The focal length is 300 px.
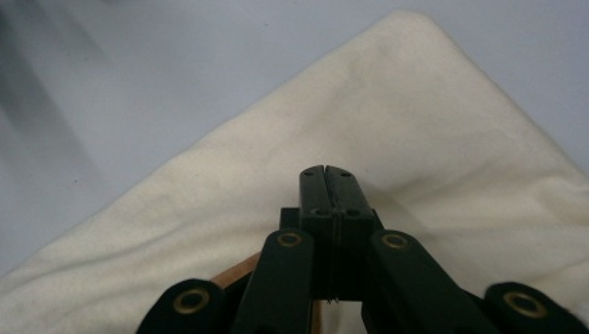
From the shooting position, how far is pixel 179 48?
167 mm

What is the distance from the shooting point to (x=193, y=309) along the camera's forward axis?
0.054 metres

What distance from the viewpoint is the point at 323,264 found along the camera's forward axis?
77mm

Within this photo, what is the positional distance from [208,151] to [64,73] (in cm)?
11.2

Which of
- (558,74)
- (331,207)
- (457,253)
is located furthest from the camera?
(558,74)

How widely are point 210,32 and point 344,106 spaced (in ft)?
0.296

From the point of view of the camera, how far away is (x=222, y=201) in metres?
0.125

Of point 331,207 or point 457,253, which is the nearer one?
point 331,207

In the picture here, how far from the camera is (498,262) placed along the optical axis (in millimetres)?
114

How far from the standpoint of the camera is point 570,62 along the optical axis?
0.454 ft

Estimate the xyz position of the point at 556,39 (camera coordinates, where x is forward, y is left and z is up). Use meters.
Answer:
(0.143, -0.124, 0.060)

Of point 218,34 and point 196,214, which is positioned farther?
point 218,34

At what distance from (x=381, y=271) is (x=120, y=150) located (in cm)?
14.0

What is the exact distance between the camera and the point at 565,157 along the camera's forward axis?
0.117m

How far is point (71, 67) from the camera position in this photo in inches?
6.81

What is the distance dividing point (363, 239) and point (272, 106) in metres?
0.080

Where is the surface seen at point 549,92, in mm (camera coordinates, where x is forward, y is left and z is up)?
(135, -114, 33)

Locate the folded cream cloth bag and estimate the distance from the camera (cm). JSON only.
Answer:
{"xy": [430, 140], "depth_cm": 12.9}
